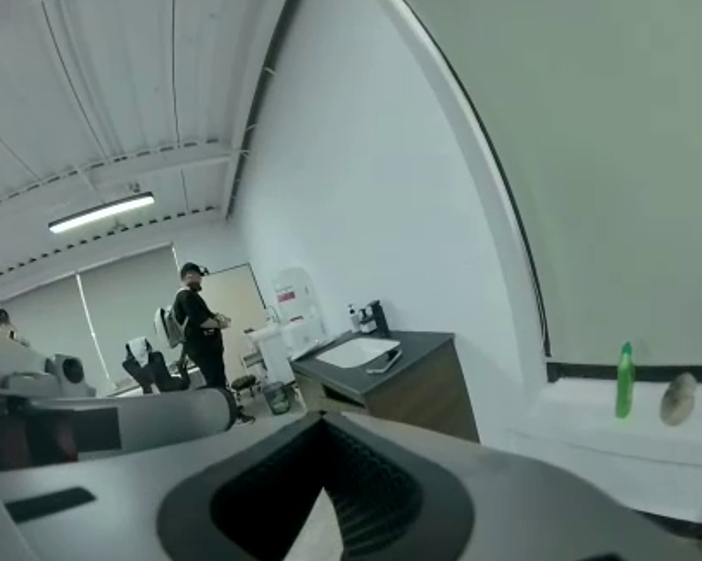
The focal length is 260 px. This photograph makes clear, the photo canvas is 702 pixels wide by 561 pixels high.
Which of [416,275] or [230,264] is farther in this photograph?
[230,264]

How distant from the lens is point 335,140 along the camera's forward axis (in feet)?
4.441

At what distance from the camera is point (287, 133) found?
1774 mm

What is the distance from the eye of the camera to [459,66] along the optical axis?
0.855 metres

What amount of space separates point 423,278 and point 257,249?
2723mm

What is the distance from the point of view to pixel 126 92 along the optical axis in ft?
4.177

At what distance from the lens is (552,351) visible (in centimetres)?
90.0

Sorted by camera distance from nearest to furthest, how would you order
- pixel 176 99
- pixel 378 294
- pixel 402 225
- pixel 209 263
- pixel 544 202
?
1. pixel 544 202
2. pixel 402 225
3. pixel 378 294
4. pixel 176 99
5. pixel 209 263

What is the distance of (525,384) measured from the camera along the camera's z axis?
0.843m

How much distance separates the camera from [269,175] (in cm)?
225.4

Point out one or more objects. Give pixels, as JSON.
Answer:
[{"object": "person", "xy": [194, 325]}]

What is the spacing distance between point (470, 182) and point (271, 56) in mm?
1870

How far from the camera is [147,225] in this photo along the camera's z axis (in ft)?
11.105

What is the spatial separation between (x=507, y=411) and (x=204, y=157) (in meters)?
3.228

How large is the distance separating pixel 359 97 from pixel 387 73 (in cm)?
20.2

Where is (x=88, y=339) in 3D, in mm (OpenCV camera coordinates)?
(-3926, 868, 2708)

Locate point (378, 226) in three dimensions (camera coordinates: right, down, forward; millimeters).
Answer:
(139, -266, 1284)

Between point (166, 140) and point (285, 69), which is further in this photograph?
point (166, 140)
